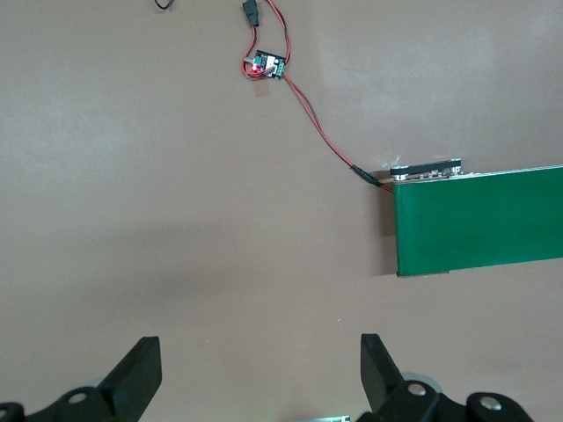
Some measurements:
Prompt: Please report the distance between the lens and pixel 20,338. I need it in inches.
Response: 25.1 inches.

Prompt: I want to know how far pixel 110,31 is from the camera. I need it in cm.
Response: 54.1 centimetres.

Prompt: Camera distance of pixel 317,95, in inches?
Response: 22.2 inches.

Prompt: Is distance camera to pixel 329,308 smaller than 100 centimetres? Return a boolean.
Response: True

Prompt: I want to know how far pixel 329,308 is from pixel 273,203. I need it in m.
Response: 0.222 metres.

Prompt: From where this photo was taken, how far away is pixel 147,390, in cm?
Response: 13.5 centimetres.

